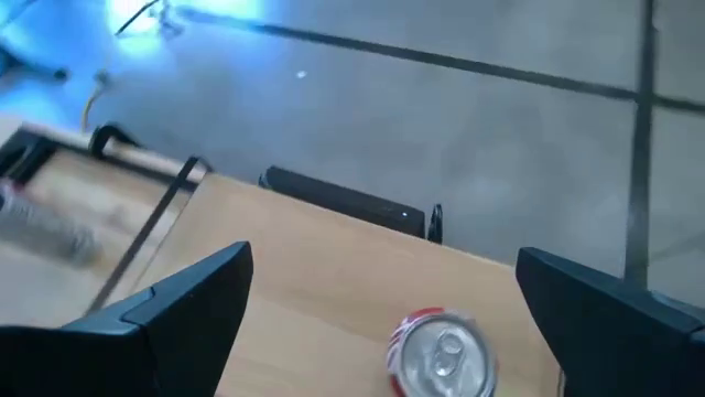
[request] how far left or right do the fingers have to go to be in line with the can near [442, 362]
Report lengths in cm. Leave out the unit. Count right as positive.
[reply] 3.5
[request] In the wrist camera's image, what's the vertical gap between the can near [442, 362] and the gripper's pointing direction? Report lengths in cm. Leave out the unit. Positive means up.
[reply] -10.0
[request] Along the line the hand is pointing, how far ahead of the fingertips does the can near [442, 362] lie? Report lengths in cm. Leave out the unit.
[reply] 5.8
